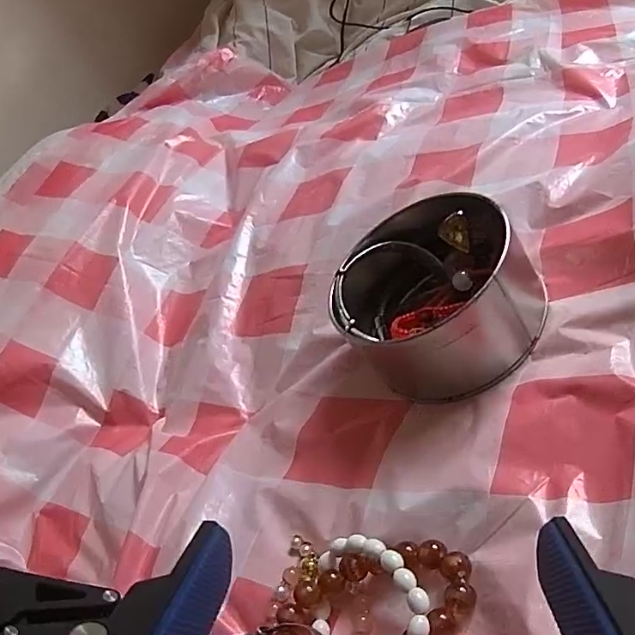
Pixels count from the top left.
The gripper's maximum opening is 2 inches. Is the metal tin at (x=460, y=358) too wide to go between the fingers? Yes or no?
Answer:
Yes.
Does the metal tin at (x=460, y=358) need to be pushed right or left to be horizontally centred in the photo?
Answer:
Left.
